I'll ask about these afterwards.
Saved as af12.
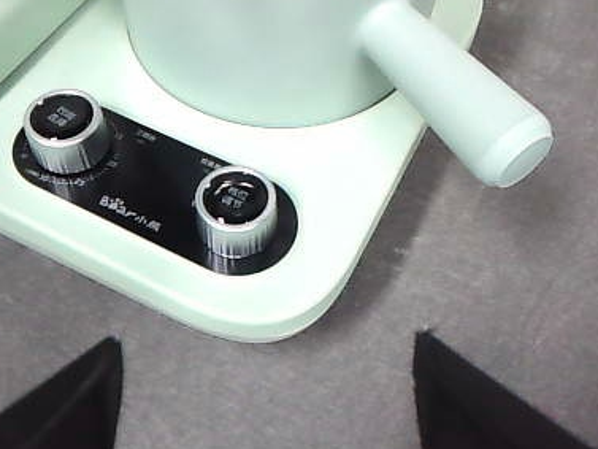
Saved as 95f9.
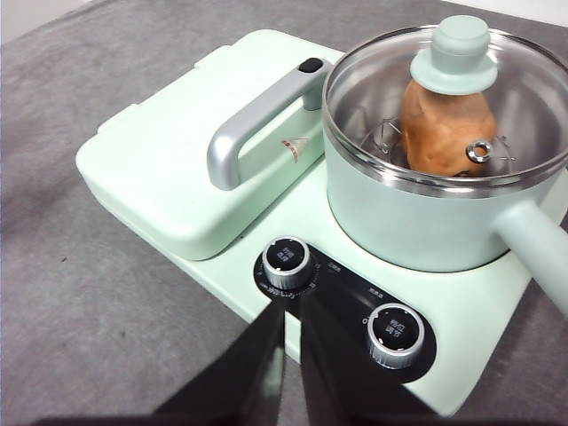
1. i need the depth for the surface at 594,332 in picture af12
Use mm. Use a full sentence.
In camera coordinates, the surface at 594,332 in picture af12 has a depth of 342 mm.
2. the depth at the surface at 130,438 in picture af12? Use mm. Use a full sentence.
Measured from the camera, the surface at 130,438 in picture af12 is 303 mm away.
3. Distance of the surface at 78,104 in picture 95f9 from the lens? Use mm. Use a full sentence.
The depth of the surface at 78,104 in picture 95f9 is 547 mm.
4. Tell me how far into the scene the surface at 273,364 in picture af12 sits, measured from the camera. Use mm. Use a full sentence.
In camera coordinates, the surface at 273,364 in picture af12 has a depth of 324 mm.
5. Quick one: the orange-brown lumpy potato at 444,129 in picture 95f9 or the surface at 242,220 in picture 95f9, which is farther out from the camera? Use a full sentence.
Measured from the camera, the farther of the surface at 242,220 in picture 95f9 and the orange-brown lumpy potato at 444,129 in picture 95f9 is the surface at 242,220 in picture 95f9.
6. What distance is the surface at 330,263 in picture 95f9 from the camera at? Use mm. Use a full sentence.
The scene depth at the surface at 330,263 in picture 95f9 is 287 mm.
